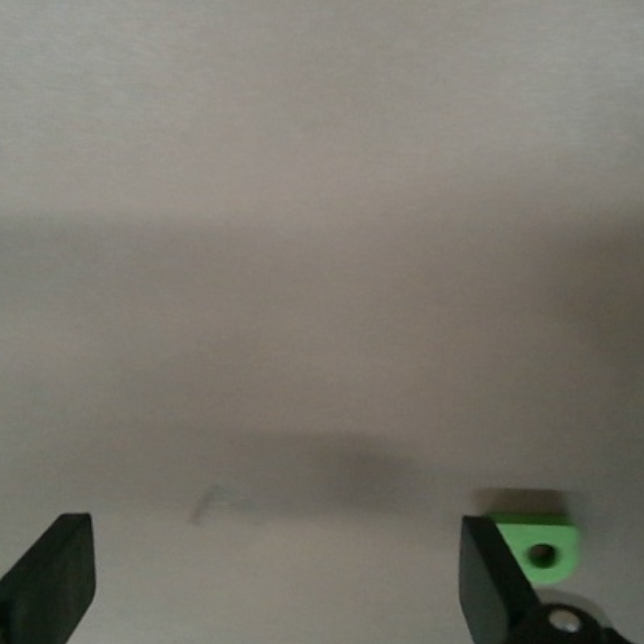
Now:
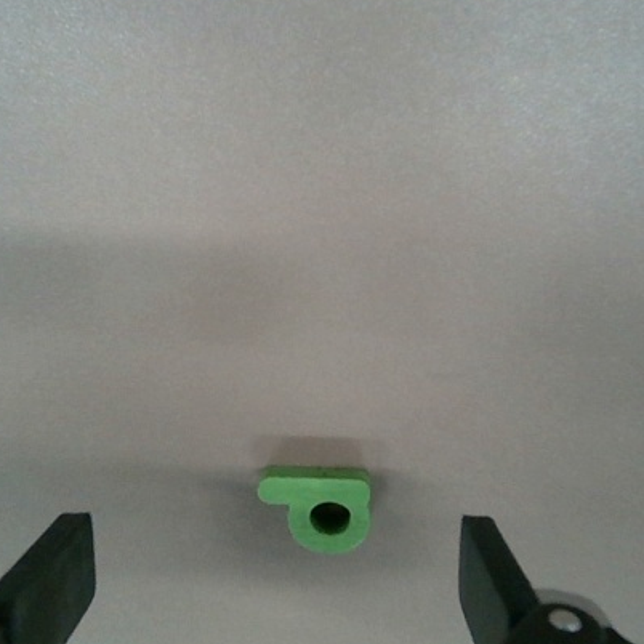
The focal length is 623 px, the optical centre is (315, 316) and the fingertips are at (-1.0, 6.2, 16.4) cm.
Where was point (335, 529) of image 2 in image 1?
[546, 564]
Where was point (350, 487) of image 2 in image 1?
[560, 532]
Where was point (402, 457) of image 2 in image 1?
[601, 506]
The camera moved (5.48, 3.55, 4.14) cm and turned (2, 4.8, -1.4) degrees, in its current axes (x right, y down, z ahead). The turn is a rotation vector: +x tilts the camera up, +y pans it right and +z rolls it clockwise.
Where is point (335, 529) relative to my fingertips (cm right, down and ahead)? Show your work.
Match in image 1: (546, 564)
Lens distortion: small
With the camera's turn undone = (546, 564) rotated by (-2, -4.8, 1.4) degrees = (485, 587)
Shift in x = 485 - 335 = 150 px
Pixels from centre = 485 - 315 = 170 px
Depth = (focal length * move right - pixels from centre * move ahead) / shift = (623 * 5.48 - 170 * 4.14) / 150 = (3414.04 - 703.8) / 150 = 2710.24 / 150 = 18.1 cm
Right of the camera = (x - centre x) * depth / focal length = (335 - 315) * 18.1 / 623 = 0.6 cm
Down from the camera = (y - centre y) * depth / focal length = (529 - 316) * 18.1 / 623 = 6.2 cm
From the fingertips = (right, down, depth) - fingertips = (0.6, 6.2, 18.1) - (-1.0, 6.2, 16.4) = (1.6, 0.0, 1.7) cm
If I closed now, would that point be between the fingertips? no
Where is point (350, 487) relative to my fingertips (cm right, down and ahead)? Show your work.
Match in image 1: (560, 532)
Lens distortion: small
With the camera's turn undone = (560, 532) rotated by (-2, -4.8, 1.4) degrees = (499, 555)
Shift in x = 499 - 350 = 149 px
Pixels from centre = 499 - 315 = 184 px
Depth = (focal length * move right - pixels from centre * move ahead) / shift = (623 * 5.48 - 184 * 4.14) / 149 = (3414.04 - 761.76) / 149 = 2652.28 / 149 = 17.8 cm
Right of the camera = (x - centre x) * depth / focal length = (350 - 315) * 17.8 / 623 = 1.0 cm
Down from the camera = (y - centre y) * depth / focal length = (487 - 316) * 17.8 / 623 = 4.9 cm
From the fingertips = (right, down, depth) - fingertips = (1.0, 4.9, 17.8) - (-1.0, 6.2, 16.4) = (2.0, -1.3, 1.4) cm
If I closed now, would that point be between the fingertips? maybe
